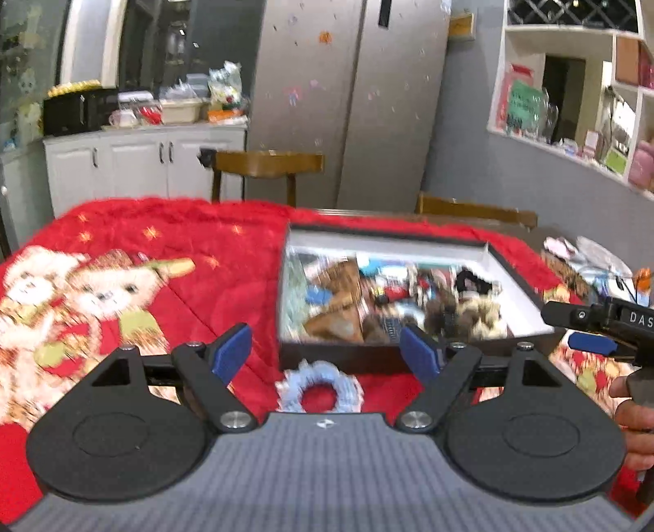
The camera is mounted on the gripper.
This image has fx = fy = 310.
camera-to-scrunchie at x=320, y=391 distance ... 23.4 cm.
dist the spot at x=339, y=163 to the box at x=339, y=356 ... 130.3 cm.
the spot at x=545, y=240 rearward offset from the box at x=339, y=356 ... 46.0 cm.
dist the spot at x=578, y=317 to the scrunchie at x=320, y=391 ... 20.2 cm.
